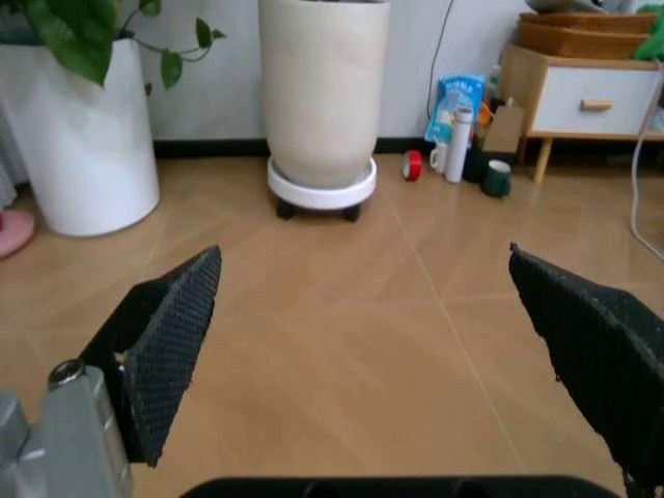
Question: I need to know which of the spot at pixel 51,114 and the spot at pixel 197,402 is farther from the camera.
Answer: the spot at pixel 51,114

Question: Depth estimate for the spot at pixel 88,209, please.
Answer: approx. 965 millimetres

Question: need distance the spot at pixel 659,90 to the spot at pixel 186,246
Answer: approx. 1794 millimetres

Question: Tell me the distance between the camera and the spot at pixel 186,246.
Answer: approx. 1011 millimetres

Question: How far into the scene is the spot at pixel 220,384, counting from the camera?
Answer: approx. 687 millimetres

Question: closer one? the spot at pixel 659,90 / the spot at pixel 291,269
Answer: the spot at pixel 291,269

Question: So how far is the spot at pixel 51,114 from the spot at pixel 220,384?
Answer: approx. 693 millimetres

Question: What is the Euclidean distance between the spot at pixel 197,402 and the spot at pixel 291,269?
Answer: approx. 385 millimetres

